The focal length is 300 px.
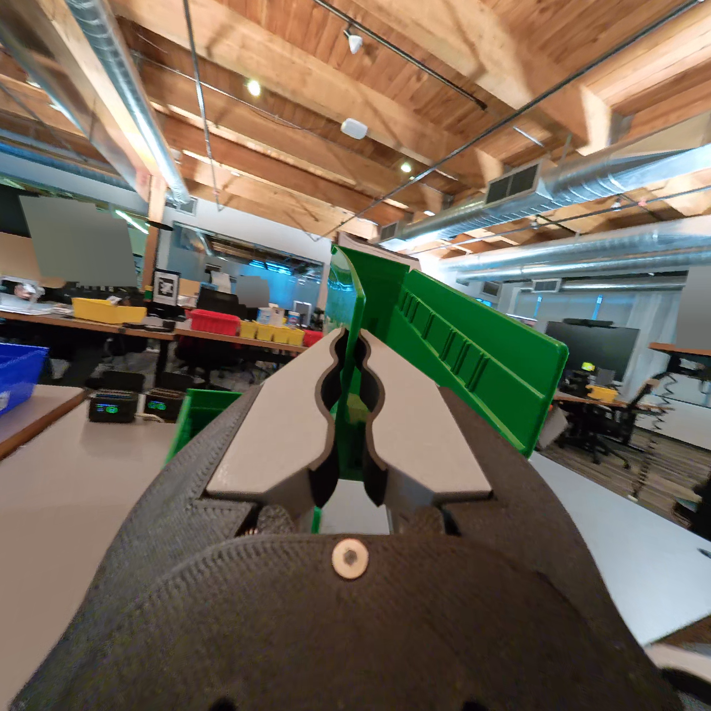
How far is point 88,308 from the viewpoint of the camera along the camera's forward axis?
5.260 ft

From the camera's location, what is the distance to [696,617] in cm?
40.0

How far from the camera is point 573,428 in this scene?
157.59 inches

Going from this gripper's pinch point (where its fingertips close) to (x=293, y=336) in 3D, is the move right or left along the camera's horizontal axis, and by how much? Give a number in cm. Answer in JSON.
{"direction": "left", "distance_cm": 42.6}

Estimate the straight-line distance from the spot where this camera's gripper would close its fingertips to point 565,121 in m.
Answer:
3.782

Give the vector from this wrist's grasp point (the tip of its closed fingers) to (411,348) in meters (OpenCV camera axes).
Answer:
(0.052, 0.008, 0.127)

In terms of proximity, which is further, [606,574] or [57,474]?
[606,574]

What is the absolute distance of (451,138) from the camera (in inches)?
143.35

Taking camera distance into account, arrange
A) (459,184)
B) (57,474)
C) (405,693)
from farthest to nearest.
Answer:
(459,184) → (57,474) → (405,693)

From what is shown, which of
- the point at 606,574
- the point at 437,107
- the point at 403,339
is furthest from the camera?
the point at 437,107

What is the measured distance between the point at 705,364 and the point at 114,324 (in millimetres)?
3054

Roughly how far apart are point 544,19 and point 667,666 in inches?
138.41

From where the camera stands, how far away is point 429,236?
4958 millimetres

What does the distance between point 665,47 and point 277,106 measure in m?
3.750

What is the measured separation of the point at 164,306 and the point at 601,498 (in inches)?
120.36

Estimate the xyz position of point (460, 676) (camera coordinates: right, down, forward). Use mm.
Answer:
(14, 42, 39)

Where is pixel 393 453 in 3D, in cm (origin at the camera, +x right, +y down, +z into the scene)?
(0.9, 2.4, 7.3)

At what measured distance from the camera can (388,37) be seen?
2.593m

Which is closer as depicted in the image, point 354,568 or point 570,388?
point 354,568

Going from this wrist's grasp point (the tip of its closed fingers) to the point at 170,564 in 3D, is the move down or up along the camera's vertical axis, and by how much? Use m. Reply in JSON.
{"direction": "down", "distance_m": 0.051}

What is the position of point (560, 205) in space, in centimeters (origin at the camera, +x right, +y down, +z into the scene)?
(210.7, -154.4, 306.7)

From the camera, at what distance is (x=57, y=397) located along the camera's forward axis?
634 millimetres

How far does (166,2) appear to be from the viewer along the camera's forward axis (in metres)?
2.448

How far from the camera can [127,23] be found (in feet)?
9.529

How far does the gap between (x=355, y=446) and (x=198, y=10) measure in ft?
13.297

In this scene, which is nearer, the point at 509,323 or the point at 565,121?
the point at 509,323

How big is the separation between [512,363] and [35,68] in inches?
185.27
